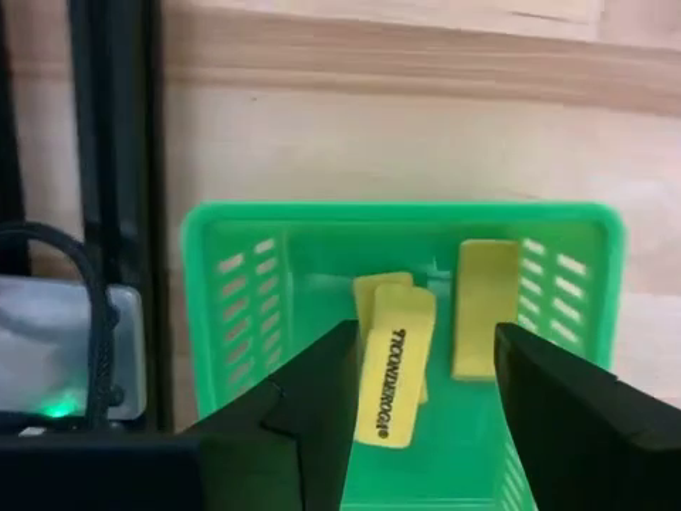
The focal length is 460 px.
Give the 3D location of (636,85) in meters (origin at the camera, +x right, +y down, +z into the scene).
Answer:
(0.106, -0.061, 0.154)

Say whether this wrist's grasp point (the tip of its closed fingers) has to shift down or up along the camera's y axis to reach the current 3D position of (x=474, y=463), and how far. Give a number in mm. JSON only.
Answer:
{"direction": "down", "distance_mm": 70}

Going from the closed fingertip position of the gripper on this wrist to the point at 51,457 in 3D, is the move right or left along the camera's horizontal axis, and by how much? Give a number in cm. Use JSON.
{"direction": "left", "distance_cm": 4.3}

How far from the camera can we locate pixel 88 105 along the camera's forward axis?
15.5 centimetres

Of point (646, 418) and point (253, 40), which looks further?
point (253, 40)

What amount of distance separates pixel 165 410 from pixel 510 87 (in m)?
0.182

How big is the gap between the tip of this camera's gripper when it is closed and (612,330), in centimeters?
5.3

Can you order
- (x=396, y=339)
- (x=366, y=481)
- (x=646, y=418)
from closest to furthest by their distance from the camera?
(x=646, y=418) < (x=396, y=339) < (x=366, y=481)

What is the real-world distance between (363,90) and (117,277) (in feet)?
0.356

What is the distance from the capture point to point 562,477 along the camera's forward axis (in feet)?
0.230

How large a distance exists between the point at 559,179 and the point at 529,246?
0.030 meters

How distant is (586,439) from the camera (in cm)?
6.3

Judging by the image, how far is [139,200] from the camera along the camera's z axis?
16.2 centimetres

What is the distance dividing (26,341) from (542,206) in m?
0.178

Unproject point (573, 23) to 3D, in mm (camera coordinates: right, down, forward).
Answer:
(81, -81, 152)

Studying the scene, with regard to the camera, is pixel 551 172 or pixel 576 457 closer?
pixel 576 457

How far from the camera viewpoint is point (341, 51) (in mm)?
163

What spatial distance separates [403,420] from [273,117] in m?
0.119

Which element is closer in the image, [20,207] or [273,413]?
[273,413]

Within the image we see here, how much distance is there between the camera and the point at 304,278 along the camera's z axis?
0.180 metres

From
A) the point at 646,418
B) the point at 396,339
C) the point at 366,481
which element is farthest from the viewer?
the point at 366,481

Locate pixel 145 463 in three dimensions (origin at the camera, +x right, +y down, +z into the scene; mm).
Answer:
(-15, 16, 37)

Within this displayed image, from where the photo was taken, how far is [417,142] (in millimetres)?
167

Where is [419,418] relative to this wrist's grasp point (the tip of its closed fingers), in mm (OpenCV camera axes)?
(12, 49, 83)

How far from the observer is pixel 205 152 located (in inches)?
6.93

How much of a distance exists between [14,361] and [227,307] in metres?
0.095

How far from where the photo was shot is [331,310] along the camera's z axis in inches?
7.18
